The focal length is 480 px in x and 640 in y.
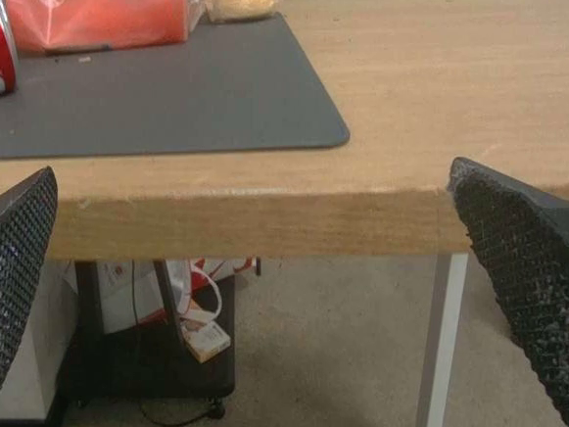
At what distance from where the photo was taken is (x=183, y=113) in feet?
0.80

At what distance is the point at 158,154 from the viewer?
0.20m

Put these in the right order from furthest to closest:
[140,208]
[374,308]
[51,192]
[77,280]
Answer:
[374,308] → [77,280] → [140,208] → [51,192]

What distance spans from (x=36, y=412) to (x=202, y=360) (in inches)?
15.53

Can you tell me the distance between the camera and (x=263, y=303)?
149.9cm

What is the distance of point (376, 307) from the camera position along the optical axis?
4.972 feet

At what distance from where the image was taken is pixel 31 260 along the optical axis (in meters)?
0.10

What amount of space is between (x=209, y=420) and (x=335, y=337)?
1.386ft

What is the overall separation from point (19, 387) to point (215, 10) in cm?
89.2

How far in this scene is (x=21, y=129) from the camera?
0.725ft

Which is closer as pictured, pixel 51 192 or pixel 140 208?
pixel 51 192

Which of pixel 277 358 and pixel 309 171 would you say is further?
pixel 277 358

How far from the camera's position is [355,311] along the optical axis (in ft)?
4.90

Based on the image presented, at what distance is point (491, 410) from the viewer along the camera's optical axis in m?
1.27

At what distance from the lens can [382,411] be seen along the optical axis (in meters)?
1.22

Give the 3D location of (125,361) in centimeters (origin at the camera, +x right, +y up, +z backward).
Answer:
(-38.8, -27.2, -113.7)

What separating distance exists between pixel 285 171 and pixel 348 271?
1.48 meters

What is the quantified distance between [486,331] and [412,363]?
0.946ft

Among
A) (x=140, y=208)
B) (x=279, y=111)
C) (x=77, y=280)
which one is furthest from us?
(x=77, y=280)

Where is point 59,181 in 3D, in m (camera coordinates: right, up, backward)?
(-0.089, 0.009, -0.178)

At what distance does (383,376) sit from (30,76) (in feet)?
3.78

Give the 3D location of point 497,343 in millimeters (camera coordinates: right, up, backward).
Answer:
(590, -270, -1461)

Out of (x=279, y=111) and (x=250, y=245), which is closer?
(x=250, y=245)
